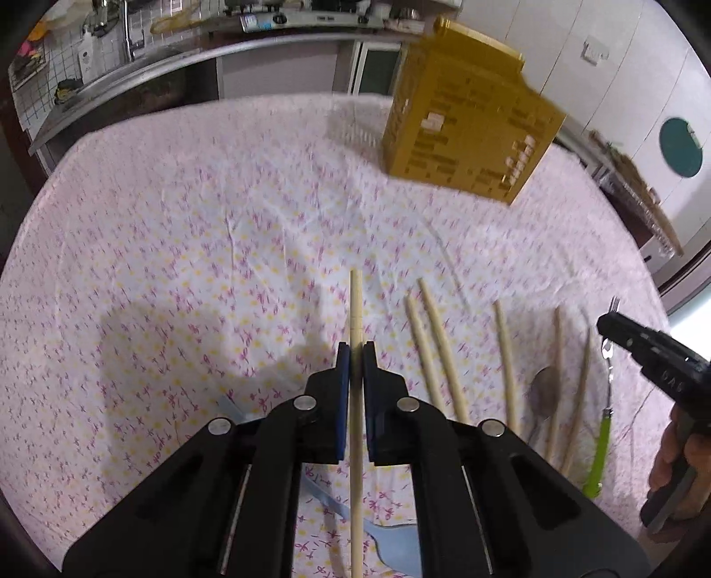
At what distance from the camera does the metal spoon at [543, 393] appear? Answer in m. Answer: 0.155 m.
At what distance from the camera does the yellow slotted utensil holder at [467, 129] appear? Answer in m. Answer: 0.200 m.
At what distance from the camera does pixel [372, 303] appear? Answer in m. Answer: 0.177 m.
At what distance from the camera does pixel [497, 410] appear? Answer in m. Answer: 0.152 m.
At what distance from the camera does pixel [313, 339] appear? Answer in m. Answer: 0.159 m.
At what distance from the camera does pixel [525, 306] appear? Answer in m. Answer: 0.200 m.
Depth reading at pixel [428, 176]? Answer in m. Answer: 0.248 m.
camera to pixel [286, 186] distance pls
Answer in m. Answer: 0.217 m.
